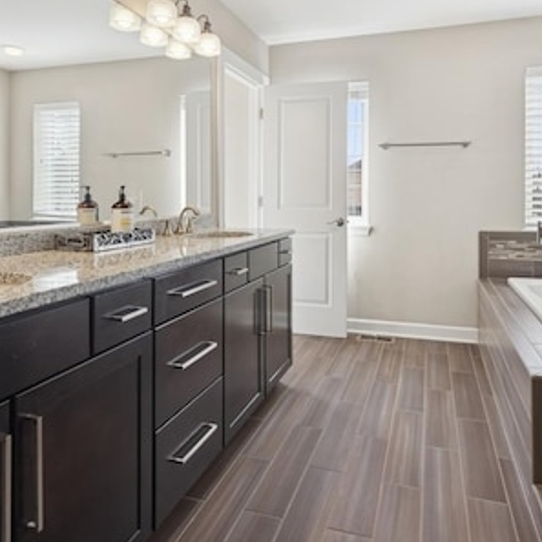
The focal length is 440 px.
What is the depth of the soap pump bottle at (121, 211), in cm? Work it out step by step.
Edges: (121, 185), (121, 231)
Physical size ≈ 21.4 cm
Size in pixels = 231 − 185 = 46 px
Distance from the camera = focal length × physical size / size in pixels = 440 × 21.4 / 46 = 204.7 cm
